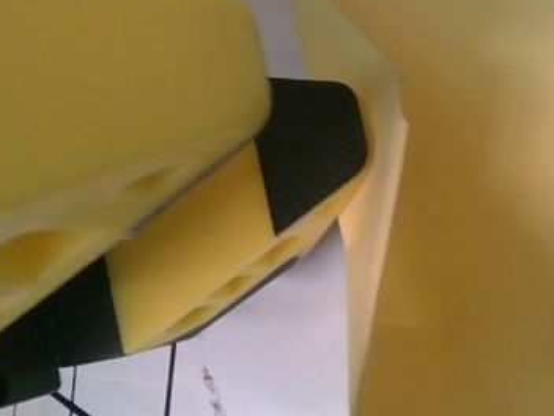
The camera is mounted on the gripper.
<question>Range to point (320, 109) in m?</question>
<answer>Roughly 0.108 m from the viewpoint.</answer>
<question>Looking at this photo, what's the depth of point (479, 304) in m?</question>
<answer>Estimated at 0.109 m.</answer>
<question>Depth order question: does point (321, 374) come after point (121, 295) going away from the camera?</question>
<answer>yes</answer>
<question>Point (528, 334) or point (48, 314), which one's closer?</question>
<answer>That's point (528, 334).</answer>
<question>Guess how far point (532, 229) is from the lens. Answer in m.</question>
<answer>0.103 m, roughly.</answer>
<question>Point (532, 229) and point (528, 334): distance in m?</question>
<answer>My estimate is 0.018 m.</answer>
